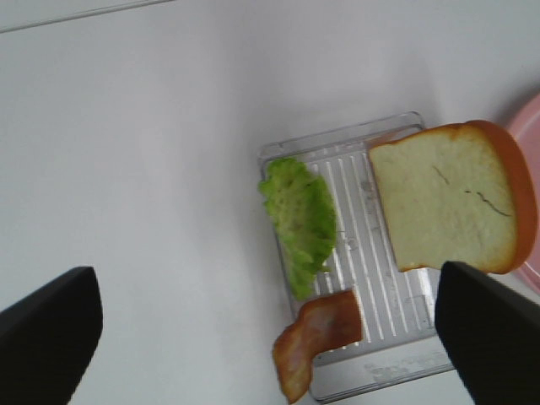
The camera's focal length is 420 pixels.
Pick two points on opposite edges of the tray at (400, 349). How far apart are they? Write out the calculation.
Physical size ≈ 19.6 cm
Opposite edges: (338, 129), (394, 384)
Apparent size = √((394 − 338)² + (384 − 129)²) = 261 px
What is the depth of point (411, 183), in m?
0.32
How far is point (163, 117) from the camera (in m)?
0.36
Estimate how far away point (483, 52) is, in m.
0.38
